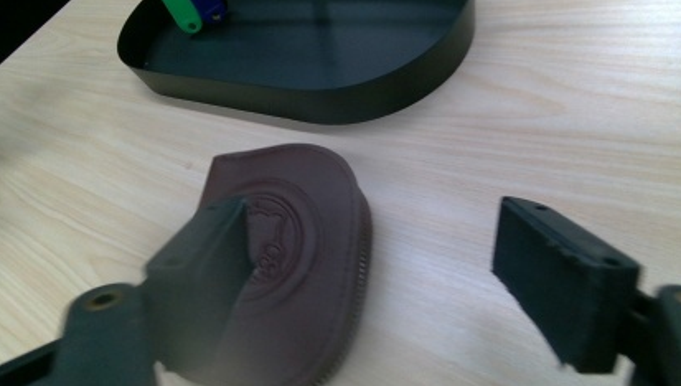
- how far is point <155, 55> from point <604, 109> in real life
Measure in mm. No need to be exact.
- About 350 mm.
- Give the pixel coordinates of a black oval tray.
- <320, 104>
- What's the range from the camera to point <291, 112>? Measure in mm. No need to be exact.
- About 224 mm.
